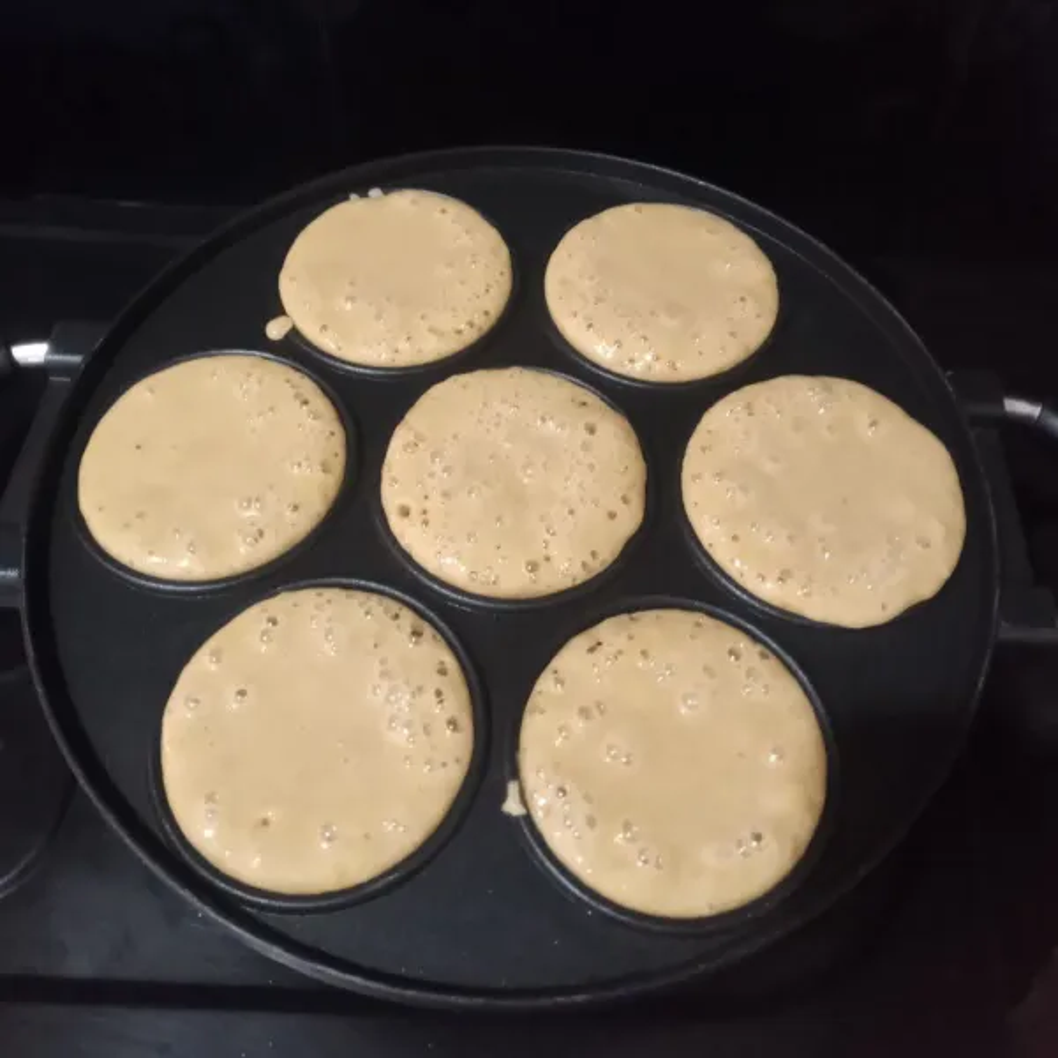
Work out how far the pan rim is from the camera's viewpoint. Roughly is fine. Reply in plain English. Depth: 43cm.
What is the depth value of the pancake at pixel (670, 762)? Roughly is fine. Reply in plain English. 45cm from the camera.
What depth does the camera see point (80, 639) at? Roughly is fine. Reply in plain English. Close to 47cm.
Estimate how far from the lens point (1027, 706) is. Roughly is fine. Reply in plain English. I'd say 54cm.
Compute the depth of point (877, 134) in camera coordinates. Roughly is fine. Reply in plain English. About 61cm.
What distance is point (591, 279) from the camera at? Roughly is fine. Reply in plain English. Depth: 53cm.
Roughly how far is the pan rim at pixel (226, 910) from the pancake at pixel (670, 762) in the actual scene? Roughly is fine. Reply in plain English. Roughly 12cm in a straight line.
